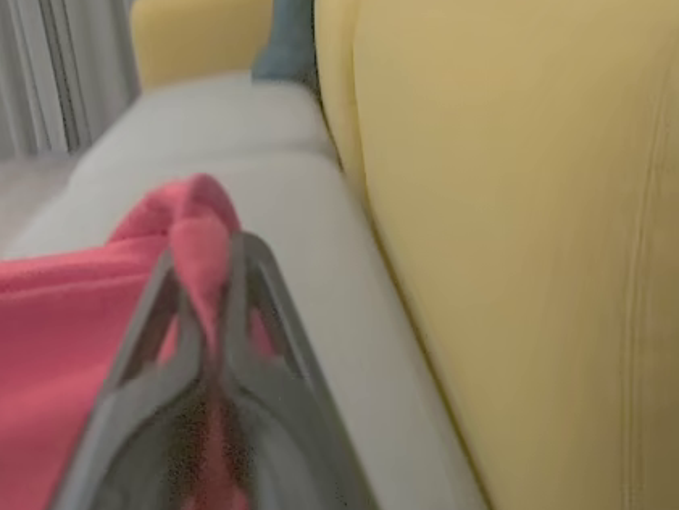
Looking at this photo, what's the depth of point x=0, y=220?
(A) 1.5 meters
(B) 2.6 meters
(B) 2.6 meters
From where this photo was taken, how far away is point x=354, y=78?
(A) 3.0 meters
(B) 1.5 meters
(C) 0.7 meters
(B) 1.5 meters
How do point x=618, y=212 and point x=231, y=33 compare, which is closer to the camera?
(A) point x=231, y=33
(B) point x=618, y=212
(B) point x=618, y=212
